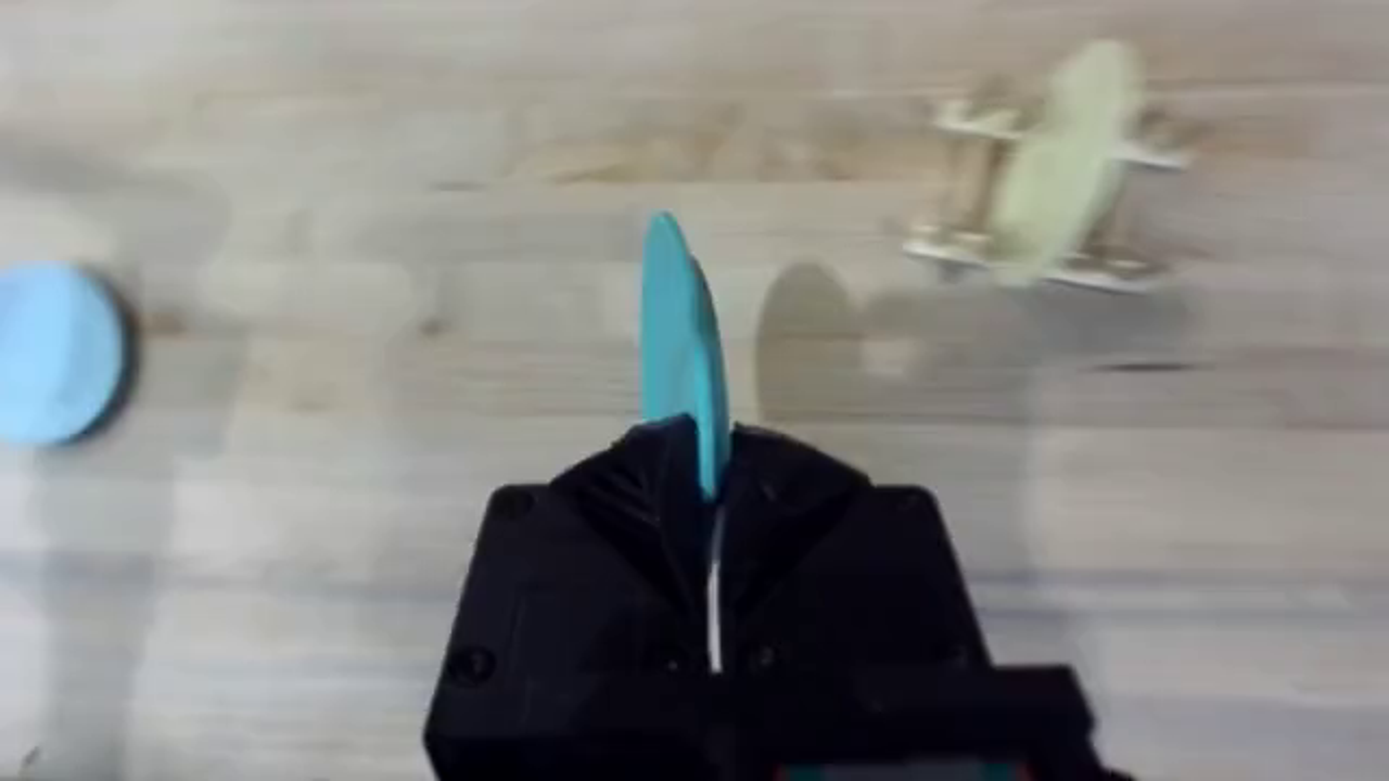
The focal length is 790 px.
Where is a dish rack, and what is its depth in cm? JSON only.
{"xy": [1053, 174], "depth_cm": 36.7}
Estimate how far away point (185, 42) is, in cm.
49.8
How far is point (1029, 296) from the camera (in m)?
0.43
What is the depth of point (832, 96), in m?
0.45
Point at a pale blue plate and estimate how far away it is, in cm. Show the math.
Pixel: (55, 352)
Edge pixels: (70, 265), (70, 443)
Span in pixels = 443 - 265 = 178 px
True span ~ 11.2 cm
Depth = focal length * true span / span in pixels = 790 * 11.2 / 178 = 49.7 cm
